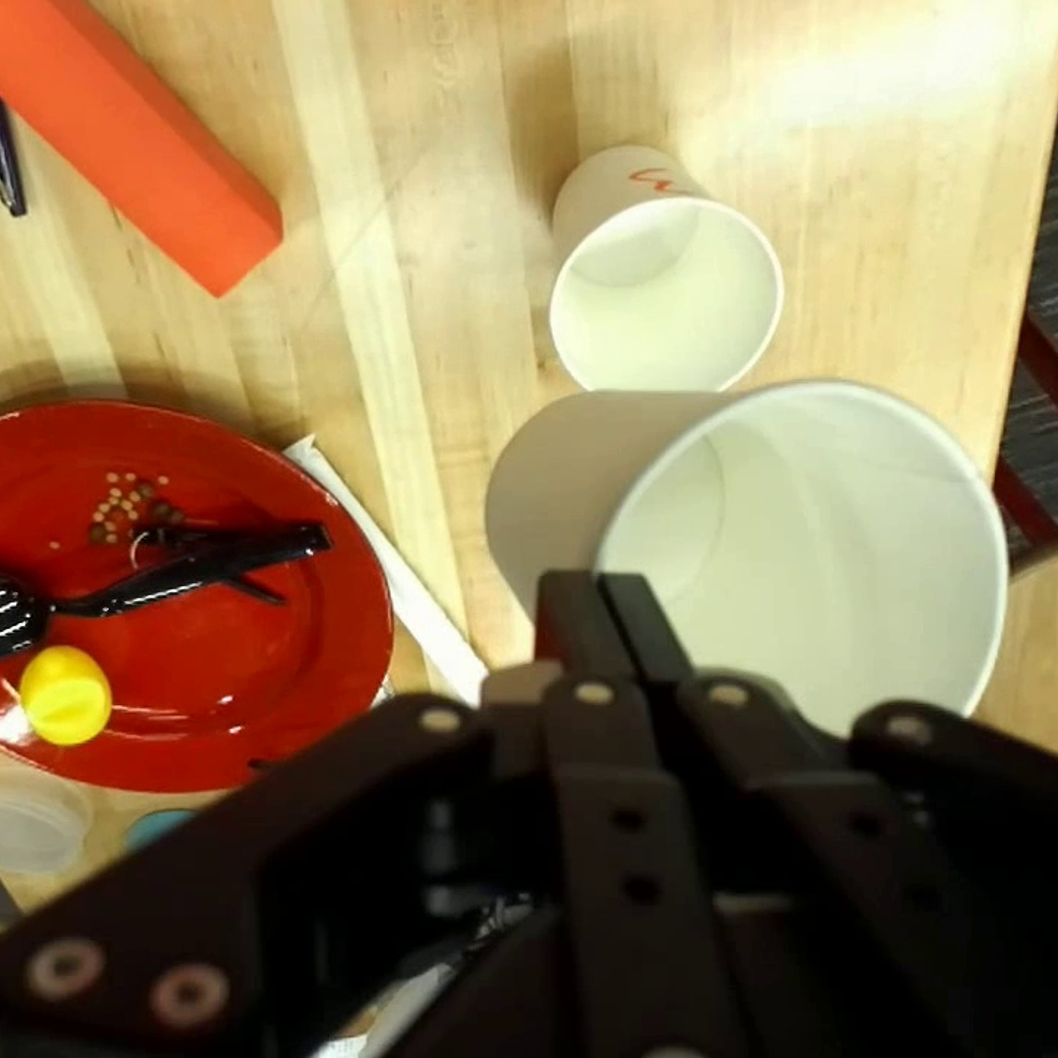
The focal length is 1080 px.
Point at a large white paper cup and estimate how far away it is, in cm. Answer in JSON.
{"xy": [826, 550], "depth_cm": 22.5}
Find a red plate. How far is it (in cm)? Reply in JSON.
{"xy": [172, 742], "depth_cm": 60.6}
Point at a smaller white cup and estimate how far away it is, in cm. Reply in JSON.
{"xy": [672, 287], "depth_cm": 42.8}
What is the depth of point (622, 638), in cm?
14.5
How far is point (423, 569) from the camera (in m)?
0.548
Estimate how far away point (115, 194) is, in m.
0.387
